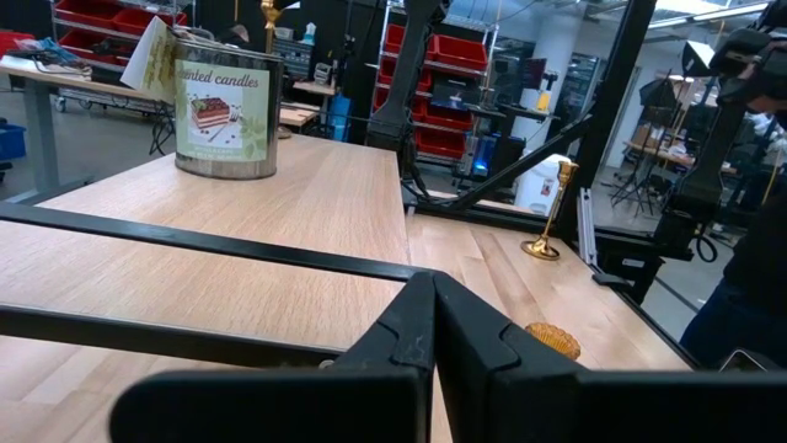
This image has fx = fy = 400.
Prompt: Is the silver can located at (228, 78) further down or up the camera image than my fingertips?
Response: up

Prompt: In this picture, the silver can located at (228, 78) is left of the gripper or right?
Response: left

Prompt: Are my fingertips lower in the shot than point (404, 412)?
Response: no

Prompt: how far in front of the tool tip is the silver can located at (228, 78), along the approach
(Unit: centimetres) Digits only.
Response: 19.3

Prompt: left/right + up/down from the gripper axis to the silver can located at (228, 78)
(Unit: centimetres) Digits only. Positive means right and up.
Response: [-12.7, 5.8]

